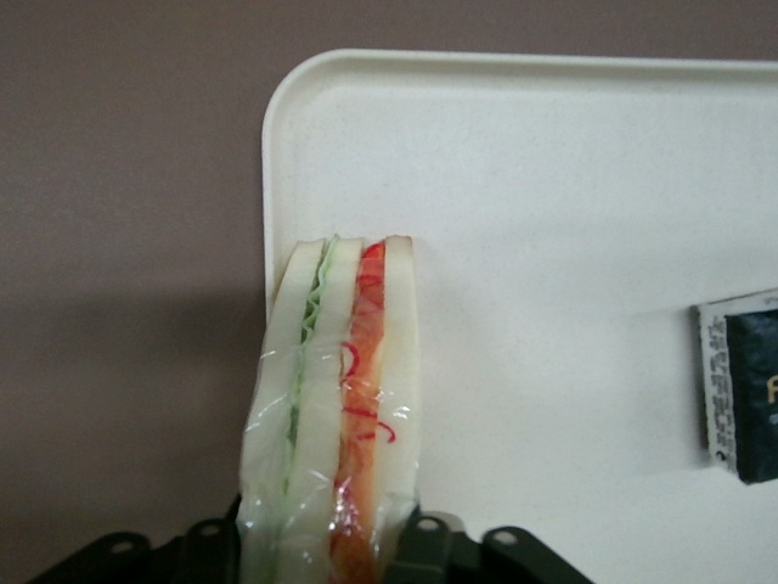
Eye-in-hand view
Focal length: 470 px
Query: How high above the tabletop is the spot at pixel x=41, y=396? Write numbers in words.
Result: zero centimetres
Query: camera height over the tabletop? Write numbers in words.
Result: twenty centimetres
